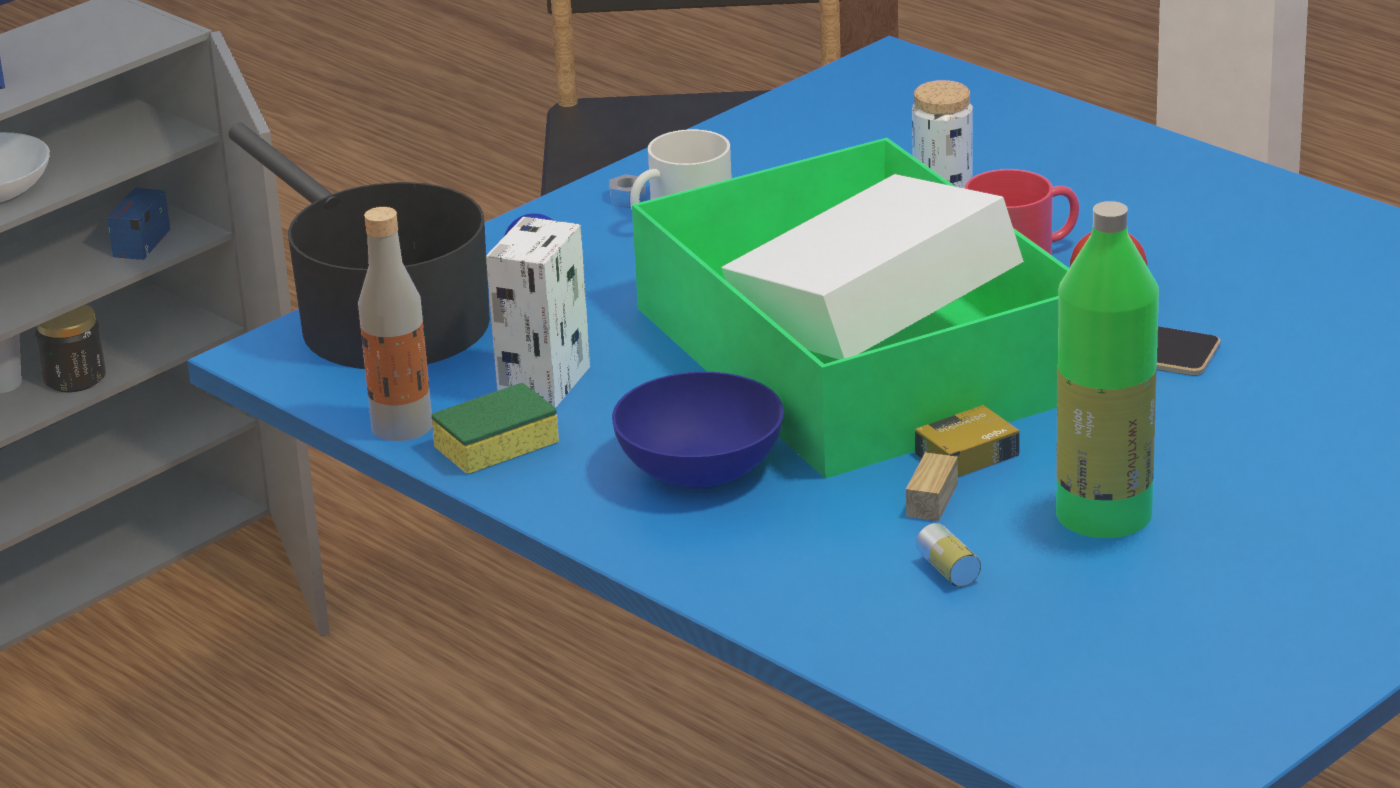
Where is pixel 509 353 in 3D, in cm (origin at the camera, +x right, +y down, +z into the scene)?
(-18.7, -4.0, 320.5)

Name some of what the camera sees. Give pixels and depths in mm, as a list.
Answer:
- battery (948, 555): 2899 mm
- nut (624, 190): 3592 mm

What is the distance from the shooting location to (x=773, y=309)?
10.450 feet

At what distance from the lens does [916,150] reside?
11.660 feet

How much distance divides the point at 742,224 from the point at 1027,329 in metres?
0.409

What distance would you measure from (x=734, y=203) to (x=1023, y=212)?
11.73 inches

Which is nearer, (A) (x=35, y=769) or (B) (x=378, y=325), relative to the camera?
(B) (x=378, y=325)

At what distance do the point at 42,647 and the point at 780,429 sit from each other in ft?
5.386

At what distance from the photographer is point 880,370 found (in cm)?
305.4

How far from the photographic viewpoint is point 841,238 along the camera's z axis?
3.204m

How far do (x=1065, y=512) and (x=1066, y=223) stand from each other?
550 mm

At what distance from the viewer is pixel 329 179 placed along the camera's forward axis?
5593mm

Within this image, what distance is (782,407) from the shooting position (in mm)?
3082

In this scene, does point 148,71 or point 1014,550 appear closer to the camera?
point 1014,550

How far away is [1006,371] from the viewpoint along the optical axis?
3127mm

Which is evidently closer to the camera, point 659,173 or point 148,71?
point 659,173

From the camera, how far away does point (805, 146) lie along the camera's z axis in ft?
12.198

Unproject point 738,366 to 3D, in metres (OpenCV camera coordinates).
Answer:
(0.038, -0.027, 3.195)
